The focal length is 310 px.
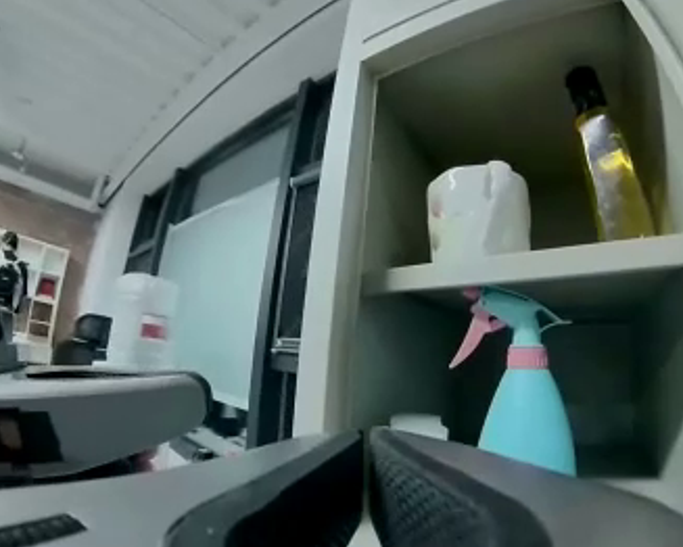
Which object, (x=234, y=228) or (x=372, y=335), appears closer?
(x=372, y=335)

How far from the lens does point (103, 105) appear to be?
230.4 cm

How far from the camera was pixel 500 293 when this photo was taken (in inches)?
9.17

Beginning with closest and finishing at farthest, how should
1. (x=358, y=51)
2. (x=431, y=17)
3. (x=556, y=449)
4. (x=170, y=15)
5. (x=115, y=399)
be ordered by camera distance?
(x=115, y=399), (x=556, y=449), (x=431, y=17), (x=358, y=51), (x=170, y=15)

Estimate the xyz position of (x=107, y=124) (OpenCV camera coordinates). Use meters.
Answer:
(-2.288, -1.431, 2.552)

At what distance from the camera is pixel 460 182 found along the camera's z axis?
0.256 m

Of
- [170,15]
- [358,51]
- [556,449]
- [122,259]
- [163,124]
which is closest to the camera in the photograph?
[556,449]

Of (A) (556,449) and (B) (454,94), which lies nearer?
(A) (556,449)

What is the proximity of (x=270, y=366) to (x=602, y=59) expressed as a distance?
4.578 ft

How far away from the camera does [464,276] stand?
0.230m

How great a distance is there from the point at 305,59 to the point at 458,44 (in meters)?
1.728

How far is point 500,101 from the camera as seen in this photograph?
0.307 m

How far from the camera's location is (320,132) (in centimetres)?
171.4

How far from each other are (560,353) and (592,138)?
0.369 metres

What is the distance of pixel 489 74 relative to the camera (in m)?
0.275

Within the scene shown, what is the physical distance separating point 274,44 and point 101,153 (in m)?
2.719

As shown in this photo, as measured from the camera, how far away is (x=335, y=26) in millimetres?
1384

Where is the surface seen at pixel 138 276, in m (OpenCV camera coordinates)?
(-0.885, 0.013, 1.268)

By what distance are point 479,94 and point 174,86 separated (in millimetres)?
2724

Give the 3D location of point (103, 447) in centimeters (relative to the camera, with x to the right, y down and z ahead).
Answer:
(-9.1, 6.5, 9.6)

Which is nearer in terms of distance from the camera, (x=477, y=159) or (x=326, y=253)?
(x=326, y=253)

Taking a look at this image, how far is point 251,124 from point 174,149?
914 mm

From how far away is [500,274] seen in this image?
0.213 m
